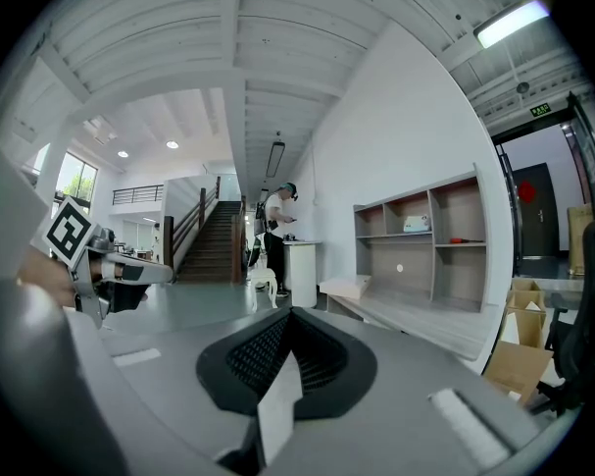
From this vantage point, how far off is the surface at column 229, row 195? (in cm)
It's roughly 616.8 cm from the lens.
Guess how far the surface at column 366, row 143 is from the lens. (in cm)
The surface at column 366, row 143 sits about 110.9 cm away.
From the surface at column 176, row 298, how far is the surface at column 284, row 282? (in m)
About 1.655 m apart.
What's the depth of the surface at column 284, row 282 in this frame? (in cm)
Somewhere near 222.0 cm.
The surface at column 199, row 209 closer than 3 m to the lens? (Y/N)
N
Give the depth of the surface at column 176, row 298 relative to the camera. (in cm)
Approximately 171.5 cm.
